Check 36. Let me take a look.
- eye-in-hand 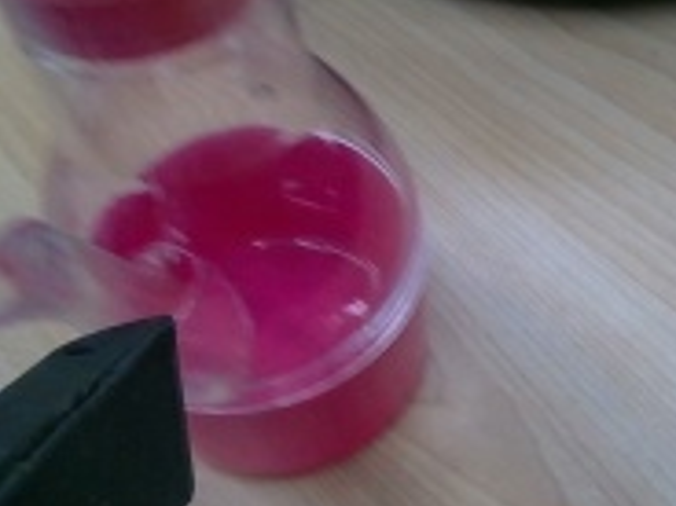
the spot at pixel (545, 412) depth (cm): 16.7
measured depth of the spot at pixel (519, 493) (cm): 15.8
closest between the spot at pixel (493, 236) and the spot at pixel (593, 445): spot at pixel (593, 445)
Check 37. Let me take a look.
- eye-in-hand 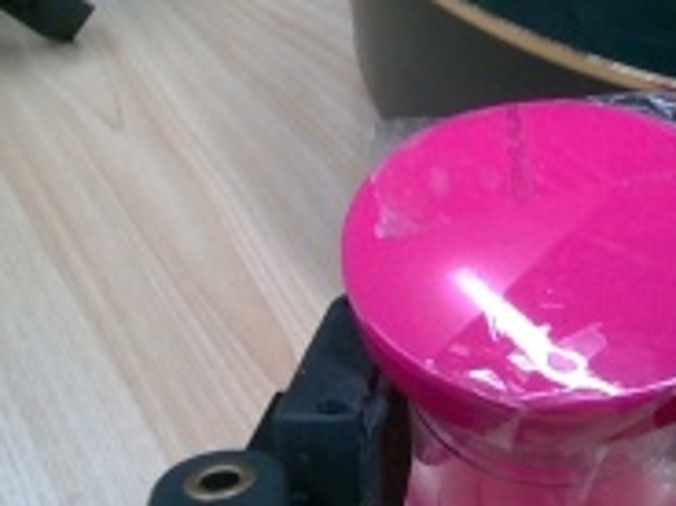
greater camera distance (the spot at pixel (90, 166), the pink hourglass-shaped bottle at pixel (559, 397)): spot at pixel (90, 166)
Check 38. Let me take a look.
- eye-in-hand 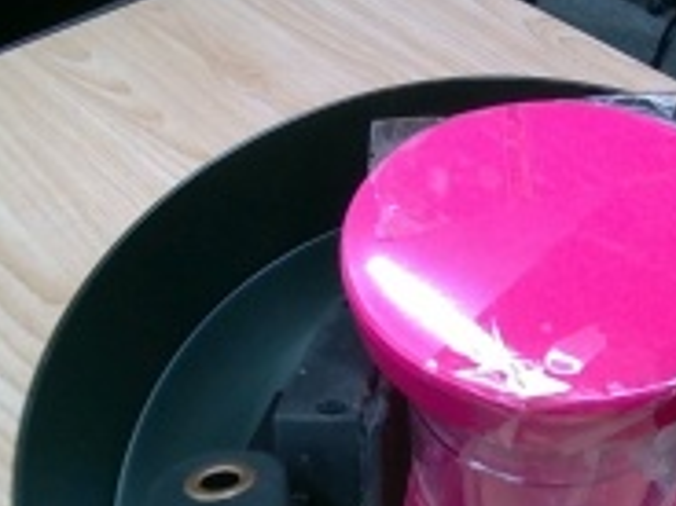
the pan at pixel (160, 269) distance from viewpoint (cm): 29.7
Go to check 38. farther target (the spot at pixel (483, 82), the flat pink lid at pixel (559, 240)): spot at pixel (483, 82)
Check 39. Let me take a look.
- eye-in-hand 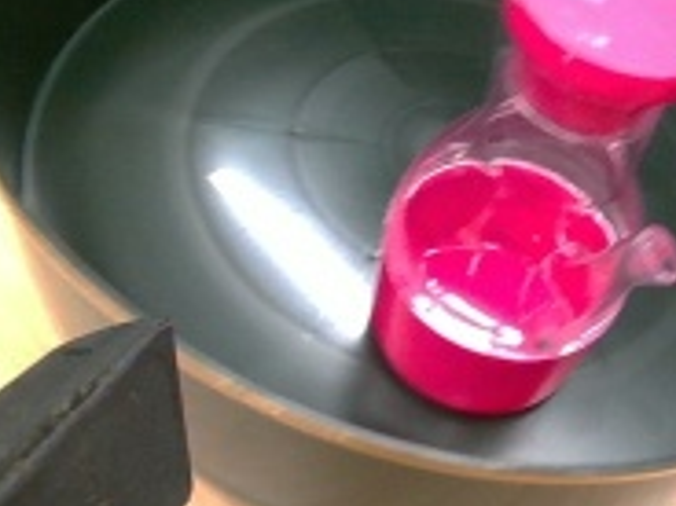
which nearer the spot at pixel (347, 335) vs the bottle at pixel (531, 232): bottle at pixel (531, 232)
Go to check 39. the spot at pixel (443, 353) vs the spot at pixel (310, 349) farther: spot at pixel (310, 349)
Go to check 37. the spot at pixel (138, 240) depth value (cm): 27.7
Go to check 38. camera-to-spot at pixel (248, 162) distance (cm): 31.1
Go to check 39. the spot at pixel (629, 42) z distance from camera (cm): 13.6
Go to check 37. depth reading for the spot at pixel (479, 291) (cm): 7.5
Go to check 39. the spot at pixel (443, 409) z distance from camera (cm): 22.3
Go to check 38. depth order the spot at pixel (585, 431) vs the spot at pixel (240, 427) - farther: spot at pixel (240, 427)
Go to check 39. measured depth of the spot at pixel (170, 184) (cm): 26.1
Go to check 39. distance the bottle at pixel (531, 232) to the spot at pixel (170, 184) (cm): 12.9
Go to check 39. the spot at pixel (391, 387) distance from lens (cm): 22.7
